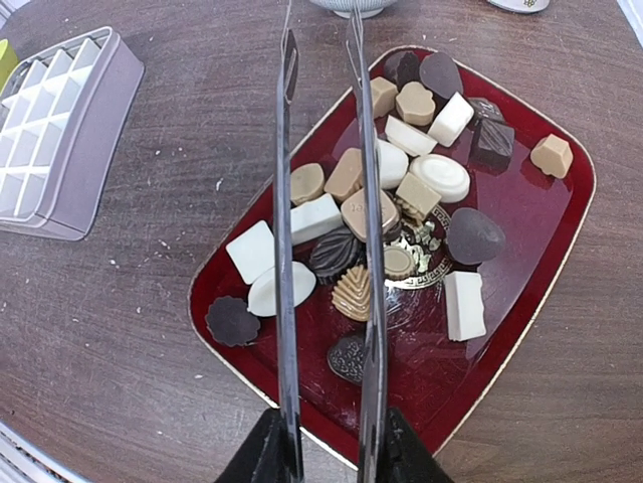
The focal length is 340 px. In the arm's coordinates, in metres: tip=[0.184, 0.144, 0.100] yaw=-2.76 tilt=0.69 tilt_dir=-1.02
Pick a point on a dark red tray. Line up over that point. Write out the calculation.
Dark red tray: pixel (438, 376)
Spot straight below the gripper: (352, 382)
Gap right in the picture ≈ 0.047 m
Gap up in the picture ≈ -0.002 m
Picture right, in the arm's axes = (cos(yaw), sin(yaw)) = (cos(-2.76), sin(-2.76)) = (-0.928, -0.372)
Picture up, in the arm's axes = (-sin(yaw), cos(yaw)) = (0.372, -0.928)
Move = gap right × picture right + gap up × picture up = 0.047 × (-0.928, -0.372) + (-0.002) × (0.372, -0.928) = (-0.044, -0.016) m
Target = tip + move = (0.184, 0.144) + (-0.044, -0.016) = (0.140, 0.128) m
Distance to move = √((-0.044)² + (-0.016)²) = 0.047 m
Lined up already (within 0.02 m)? 0.047 ≥ 0.02, so no
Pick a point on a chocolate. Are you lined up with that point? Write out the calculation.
Chocolate: pixel (338, 251)
Spot straight below the gripper: (352, 382)
Gap right in the picture ≈ -0.006 m
Gap up in the picture ≈ 0.070 m
Picture right, in the arm's axes = (cos(yaw), sin(yaw)) = (cos(-2.76), sin(-2.76)) = (-0.928, -0.372)
Picture up, in the arm's axes = (-sin(yaw), cos(yaw)) = (0.372, -0.928)
Move = gap right × picture right + gap up × picture up = -0.006 × (-0.928, -0.372) + 0.070 × (0.372, -0.928) = (0.032, -0.063) m
Target = tip + move = (0.184, 0.144) + (0.032, -0.063) = (0.216, 0.081) m
Distance to move = √(0.032² + (-0.063)²) = 0.071 m
Lined up (within 0.02 m)? 0.071 ≥ 0.02, so no
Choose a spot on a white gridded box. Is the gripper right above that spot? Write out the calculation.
White gridded box: pixel (65, 113)
Spot straight below the gripper: (352, 382)
Gap right in the picture ≈ -0.212 m
Gap up in the picture ≈ 0.180 m
Picture right, in the arm's axes = (cos(yaw), sin(yaw)) = (cos(-2.76), sin(-2.76)) = (-0.928, -0.372)
Picture up, in the arm's axes = (-sin(yaw), cos(yaw)) = (0.372, -0.928)
Move = gap right × picture right + gap up × picture up = -0.212 × (-0.928, -0.372) + 0.180 × (0.372, -0.928) = (0.264, -0.088) m
Target = tip + move = (0.184, 0.144) + (0.264, -0.088) = (0.448, 0.056) m
Distance to move = √(0.264² + (-0.088)²) = 0.278 m
Lined up (within 0.02 m)? 0.278 ≥ 0.02, so no
